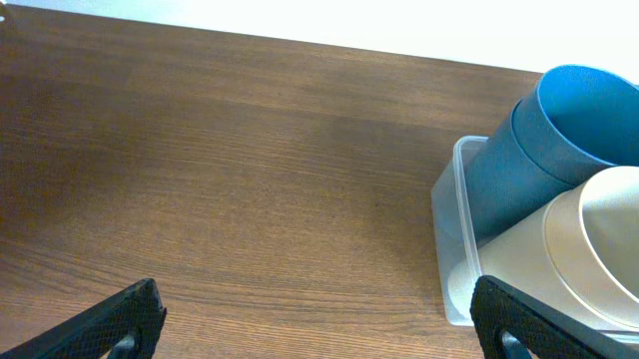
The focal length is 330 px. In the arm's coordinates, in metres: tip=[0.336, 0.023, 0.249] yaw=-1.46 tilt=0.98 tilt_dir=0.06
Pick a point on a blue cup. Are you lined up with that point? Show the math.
Blue cup: at (575, 119)
Going straight down, the gripper lands at: (300, 343)
Gap right in the image: about 0.217 m
Gap up in the image: about 0.157 m
Image right, in the arm's axes = (cos(yaw), sin(yaw)) = (cos(-1.46), sin(-1.46)) = (0.111, -0.994)
Image up, in the arm's axes = (-sin(yaw), cos(yaw)) = (0.994, 0.111)
Move = gap right * image right + gap up * image up = 0.217 * (0.111, -0.994) + 0.157 * (0.994, 0.111) = (0.180, -0.198) m
Goal = tip + move = (0.336, 0.023) + (0.180, -0.198) = (0.516, -0.175) m
Length of the move = sqrt(0.180^2 + (-0.198)^2) = 0.268 m
Lined up (within 0.02 m)? 0.268 >= 0.02, so no
